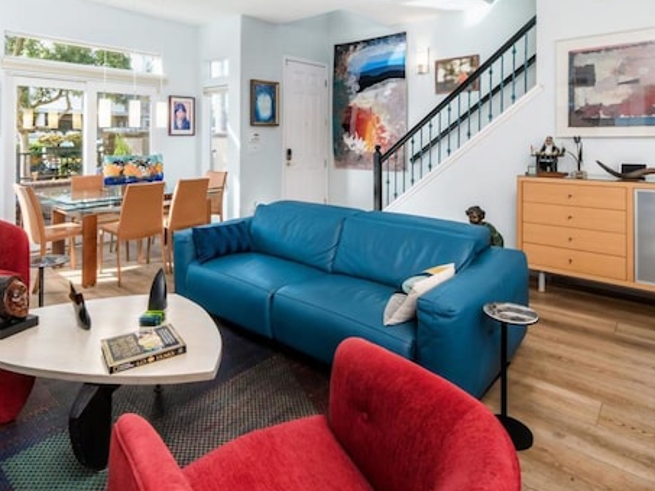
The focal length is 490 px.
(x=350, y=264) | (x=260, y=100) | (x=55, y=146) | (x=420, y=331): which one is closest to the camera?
(x=420, y=331)

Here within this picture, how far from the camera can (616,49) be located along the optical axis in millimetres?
3994

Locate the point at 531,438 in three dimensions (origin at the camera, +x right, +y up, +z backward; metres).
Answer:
(0.90, -0.86, -2.26)

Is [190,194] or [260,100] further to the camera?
[260,100]

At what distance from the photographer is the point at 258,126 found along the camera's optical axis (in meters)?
6.50

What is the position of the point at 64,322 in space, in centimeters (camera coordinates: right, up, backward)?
(-128, -37, -232)

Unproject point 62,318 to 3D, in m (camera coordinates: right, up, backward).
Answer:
(-1.32, -0.36, -2.37)

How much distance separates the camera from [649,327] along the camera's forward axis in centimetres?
359

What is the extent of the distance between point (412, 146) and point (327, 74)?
196 centimetres

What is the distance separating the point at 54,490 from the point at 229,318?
150 cm

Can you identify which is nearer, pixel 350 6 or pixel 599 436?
pixel 599 436

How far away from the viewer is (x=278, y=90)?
21.9 ft

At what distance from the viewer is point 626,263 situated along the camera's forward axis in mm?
3769

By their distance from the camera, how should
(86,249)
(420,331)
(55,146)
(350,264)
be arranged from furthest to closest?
(55,146)
(86,249)
(350,264)
(420,331)

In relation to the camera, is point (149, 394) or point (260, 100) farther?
point (260, 100)

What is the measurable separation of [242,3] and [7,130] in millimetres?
2959

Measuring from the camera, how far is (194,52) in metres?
6.71

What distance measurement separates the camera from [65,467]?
1.96 m

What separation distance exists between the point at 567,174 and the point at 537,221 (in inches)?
20.1

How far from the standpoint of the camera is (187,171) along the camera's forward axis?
6.85 meters

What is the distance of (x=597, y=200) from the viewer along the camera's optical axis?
3849 mm

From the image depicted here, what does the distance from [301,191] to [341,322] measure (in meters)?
5.00

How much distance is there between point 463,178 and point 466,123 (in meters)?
1.39
